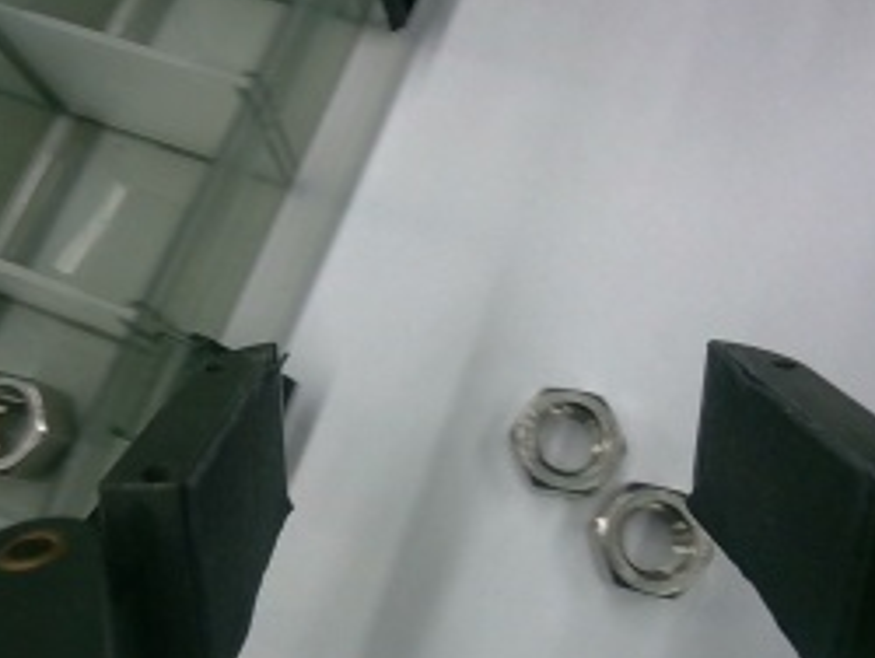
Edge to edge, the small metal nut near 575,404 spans 0.023 m.
